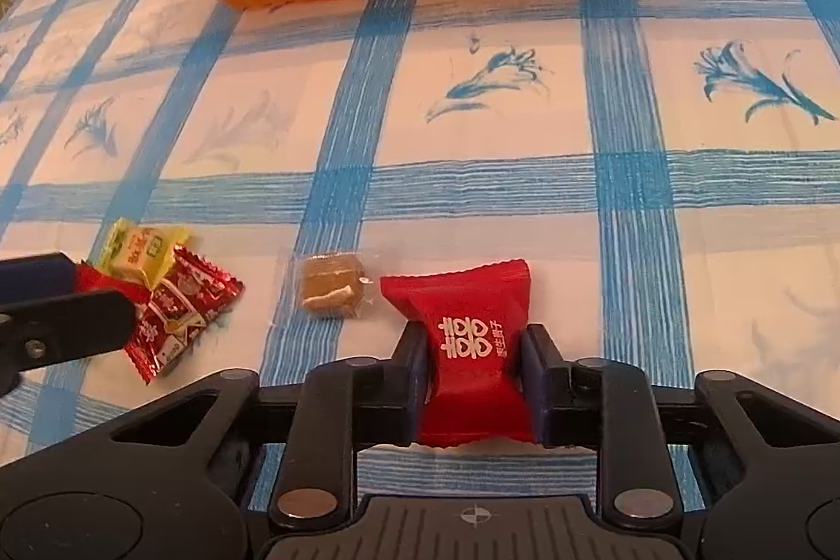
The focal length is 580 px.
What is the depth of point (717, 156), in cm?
21.1
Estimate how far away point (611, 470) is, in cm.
6.4
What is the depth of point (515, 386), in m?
0.13
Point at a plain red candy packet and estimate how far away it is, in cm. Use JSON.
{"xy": [474, 312], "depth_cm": 14.2}
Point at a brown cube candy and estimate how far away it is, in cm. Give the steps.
Location: (329, 284)
Edges: (333, 254), (333, 316)
Apparent span = 316 - 254 = 62 px
Actual span ≈ 2.2 cm
Distance = focal length × actual span / apparent span = 580 × 2.2 / 62 = 20.6 cm
